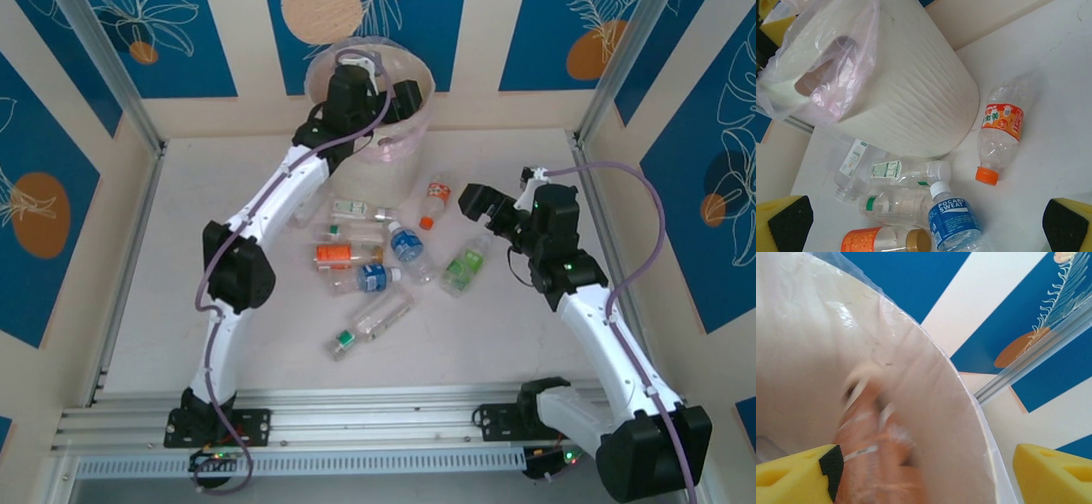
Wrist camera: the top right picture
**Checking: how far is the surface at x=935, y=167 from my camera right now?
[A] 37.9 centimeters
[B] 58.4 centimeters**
A

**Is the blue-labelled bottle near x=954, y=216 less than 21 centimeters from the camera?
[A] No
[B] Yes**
A

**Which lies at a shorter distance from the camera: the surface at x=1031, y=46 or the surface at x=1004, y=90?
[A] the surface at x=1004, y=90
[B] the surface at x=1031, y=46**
A

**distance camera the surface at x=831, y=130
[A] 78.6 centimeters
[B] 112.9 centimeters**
A

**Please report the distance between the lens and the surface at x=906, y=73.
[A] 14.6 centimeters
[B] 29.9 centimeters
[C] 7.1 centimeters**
B

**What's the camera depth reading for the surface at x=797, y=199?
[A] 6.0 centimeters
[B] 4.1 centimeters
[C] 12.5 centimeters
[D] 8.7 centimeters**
D

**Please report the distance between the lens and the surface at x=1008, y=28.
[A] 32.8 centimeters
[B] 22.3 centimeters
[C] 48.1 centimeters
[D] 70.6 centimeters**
C

